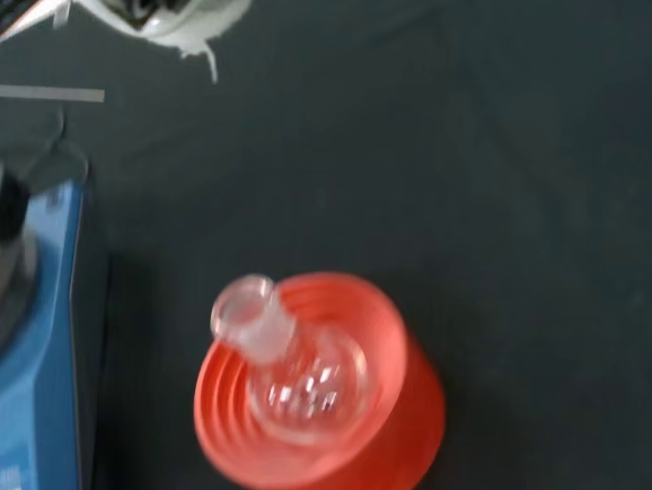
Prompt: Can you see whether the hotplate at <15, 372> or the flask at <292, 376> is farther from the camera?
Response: hotplate

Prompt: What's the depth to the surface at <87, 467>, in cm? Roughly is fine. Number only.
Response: 33

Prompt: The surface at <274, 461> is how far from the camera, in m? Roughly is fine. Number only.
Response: 0.26

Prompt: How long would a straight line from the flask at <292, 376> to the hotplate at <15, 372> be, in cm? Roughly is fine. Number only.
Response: 15

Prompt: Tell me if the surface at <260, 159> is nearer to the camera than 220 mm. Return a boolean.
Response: False

